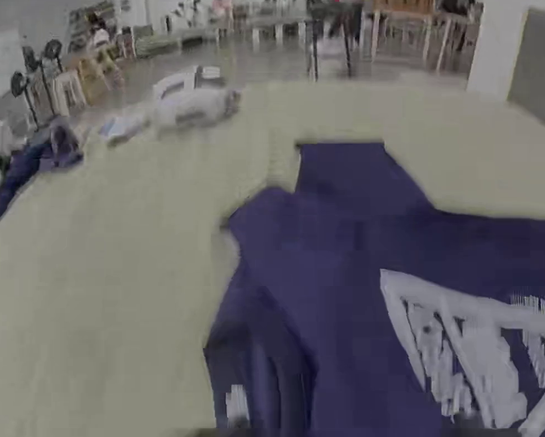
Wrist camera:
Tell me the distance between the camera and the spot at (421,113). Report lengths in inches. Leave out the unit. Answer: 28.1
Tell me the distance between the camera and the spot at (483,200). Report lengths in inches. Leave out the unit. Answer: 16.3
Tell me the distance between the camera and the spot at (176,266). Report lengths in inches. Leave out the unit. Answer: 14.8
